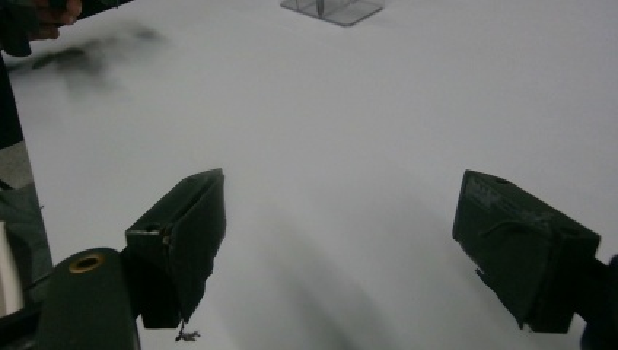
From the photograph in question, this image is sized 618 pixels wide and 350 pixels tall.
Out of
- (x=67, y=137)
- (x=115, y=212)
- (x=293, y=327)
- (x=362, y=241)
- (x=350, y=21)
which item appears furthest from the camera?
(x=350, y=21)

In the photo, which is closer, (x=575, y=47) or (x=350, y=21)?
(x=575, y=47)

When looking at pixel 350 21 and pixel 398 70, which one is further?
pixel 350 21

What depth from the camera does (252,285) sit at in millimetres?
156

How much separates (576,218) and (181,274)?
17.7 centimetres

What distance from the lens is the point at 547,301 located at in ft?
0.22

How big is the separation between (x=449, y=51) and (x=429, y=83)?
0.05 metres

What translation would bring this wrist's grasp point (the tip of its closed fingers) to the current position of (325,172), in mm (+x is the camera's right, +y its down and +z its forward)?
(2, -8, 85)

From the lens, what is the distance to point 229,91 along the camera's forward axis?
281 millimetres

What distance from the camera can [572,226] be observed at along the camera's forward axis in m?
0.07

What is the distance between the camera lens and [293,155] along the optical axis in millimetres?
213

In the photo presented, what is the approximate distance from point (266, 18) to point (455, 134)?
28.2 centimetres

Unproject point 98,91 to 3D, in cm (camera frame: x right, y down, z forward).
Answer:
(-21.6, -8.6, 32.3)

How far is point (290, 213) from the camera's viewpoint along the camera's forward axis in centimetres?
18.1

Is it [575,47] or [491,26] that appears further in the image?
[491,26]

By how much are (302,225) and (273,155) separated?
0.06 m

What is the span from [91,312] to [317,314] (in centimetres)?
10.7

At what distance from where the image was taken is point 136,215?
0.655ft

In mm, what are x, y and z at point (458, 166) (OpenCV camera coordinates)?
(87, -4, 184)

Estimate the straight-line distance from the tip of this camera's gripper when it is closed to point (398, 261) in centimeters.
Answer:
6.3

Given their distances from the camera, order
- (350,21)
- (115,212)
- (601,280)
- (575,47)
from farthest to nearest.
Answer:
(350,21), (575,47), (115,212), (601,280)

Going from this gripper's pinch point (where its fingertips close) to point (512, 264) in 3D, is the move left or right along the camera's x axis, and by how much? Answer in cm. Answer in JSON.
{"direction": "right", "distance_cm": 3.9}

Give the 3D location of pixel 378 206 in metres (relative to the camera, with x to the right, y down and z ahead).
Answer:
(0.038, 0.018, 0.175)

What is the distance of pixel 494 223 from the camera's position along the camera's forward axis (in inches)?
3.13

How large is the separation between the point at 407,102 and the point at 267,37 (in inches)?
7.47

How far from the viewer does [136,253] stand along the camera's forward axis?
0.212 feet

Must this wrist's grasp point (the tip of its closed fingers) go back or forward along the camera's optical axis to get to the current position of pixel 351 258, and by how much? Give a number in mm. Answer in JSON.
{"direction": "forward", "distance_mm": 44}
